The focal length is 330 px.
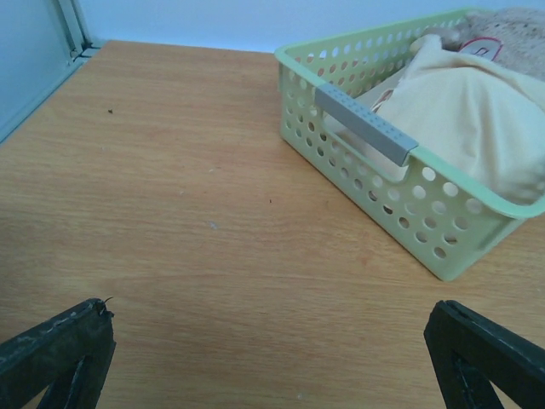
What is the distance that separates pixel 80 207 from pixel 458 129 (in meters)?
0.284

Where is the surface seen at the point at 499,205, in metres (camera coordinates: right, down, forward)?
(0.112, 0.002, 0.161)

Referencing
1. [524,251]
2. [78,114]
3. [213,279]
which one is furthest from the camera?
[78,114]

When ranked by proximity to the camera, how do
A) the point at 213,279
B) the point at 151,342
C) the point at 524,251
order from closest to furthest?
the point at 151,342, the point at 213,279, the point at 524,251

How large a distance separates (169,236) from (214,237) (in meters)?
0.032

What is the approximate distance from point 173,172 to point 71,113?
14.7cm

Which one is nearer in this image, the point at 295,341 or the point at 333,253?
the point at 295,341

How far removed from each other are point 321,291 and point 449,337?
0.136 meters

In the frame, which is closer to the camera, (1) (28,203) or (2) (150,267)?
(2) (150,267)

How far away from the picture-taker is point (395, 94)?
225 millimetres

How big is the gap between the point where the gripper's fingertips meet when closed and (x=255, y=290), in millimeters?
121

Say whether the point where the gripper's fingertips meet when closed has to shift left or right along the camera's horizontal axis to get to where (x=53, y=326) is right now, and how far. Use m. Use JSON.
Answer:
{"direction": "left", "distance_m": 0.049}

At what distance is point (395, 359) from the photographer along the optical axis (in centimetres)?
18.9

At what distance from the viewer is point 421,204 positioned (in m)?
0.207

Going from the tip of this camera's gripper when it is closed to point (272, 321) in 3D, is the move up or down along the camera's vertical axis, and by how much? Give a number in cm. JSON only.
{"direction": "down", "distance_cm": 3.8}

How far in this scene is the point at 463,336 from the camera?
0.077 m

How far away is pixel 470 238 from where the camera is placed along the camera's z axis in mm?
188

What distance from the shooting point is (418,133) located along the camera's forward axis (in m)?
0.232

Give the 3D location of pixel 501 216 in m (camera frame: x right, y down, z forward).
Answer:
(0.116, 0.007, 0.166)

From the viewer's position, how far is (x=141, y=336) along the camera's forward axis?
0.623 feet

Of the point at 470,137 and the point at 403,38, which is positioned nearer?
the point at 470,137

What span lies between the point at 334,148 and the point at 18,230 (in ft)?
0.785

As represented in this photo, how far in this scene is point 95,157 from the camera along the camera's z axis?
0.294m

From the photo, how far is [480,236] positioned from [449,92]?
10.3cm

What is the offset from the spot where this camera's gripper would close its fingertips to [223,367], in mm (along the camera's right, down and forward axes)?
(-26, 57, 86)

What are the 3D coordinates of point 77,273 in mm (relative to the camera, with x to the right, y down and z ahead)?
(-125, 46, 215)

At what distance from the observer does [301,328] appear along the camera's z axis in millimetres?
199
